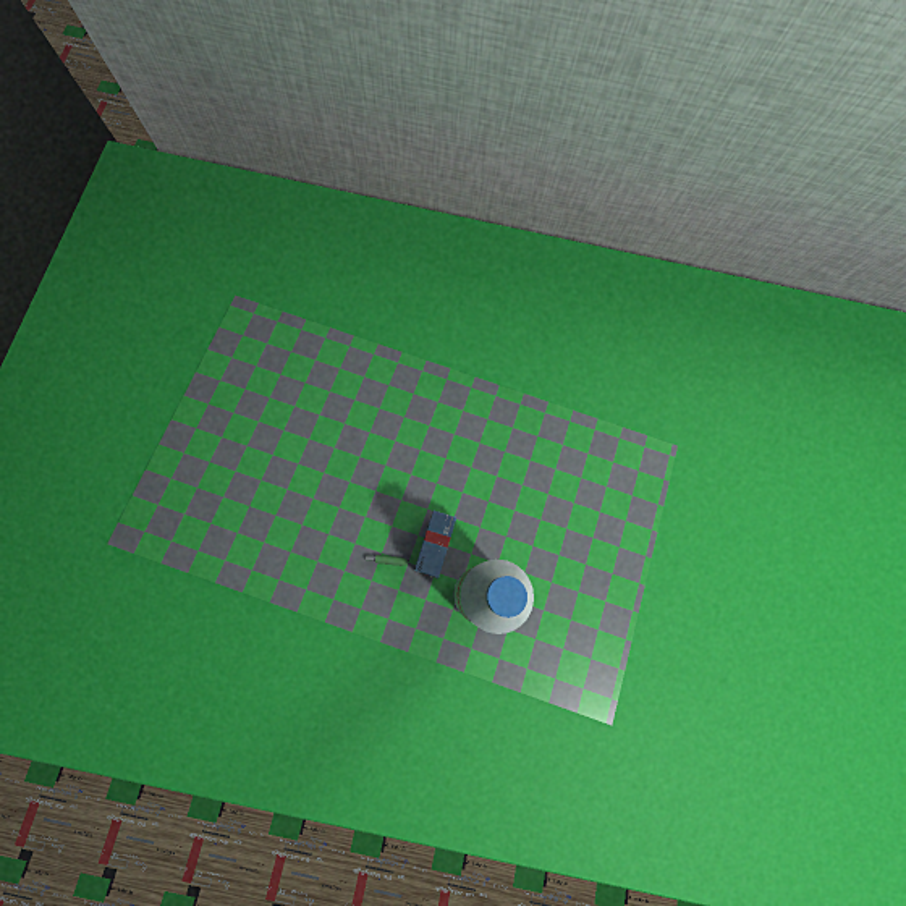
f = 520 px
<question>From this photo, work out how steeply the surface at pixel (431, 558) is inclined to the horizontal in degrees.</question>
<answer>0°</answer>
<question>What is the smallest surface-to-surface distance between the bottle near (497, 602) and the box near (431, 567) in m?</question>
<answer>0.020 m</answer>
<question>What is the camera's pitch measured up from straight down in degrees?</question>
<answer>15°</answer>
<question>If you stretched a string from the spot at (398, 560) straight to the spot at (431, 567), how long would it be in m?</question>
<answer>0.040 m</answer>
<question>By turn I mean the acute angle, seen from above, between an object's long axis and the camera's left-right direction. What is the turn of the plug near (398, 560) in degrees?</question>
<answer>6°</answer>
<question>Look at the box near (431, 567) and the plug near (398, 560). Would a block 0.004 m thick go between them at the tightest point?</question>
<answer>yes</answer>
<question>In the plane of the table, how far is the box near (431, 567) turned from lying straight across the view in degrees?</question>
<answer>73°</answer>
